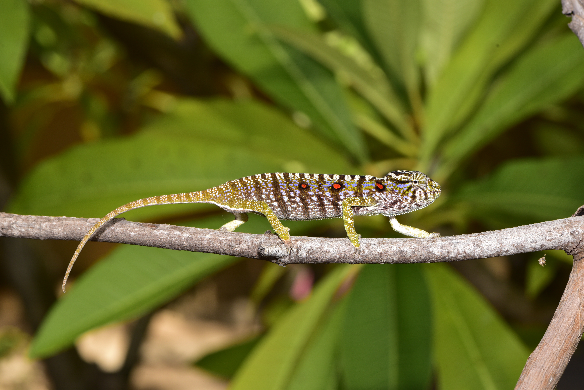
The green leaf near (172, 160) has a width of 56mm.
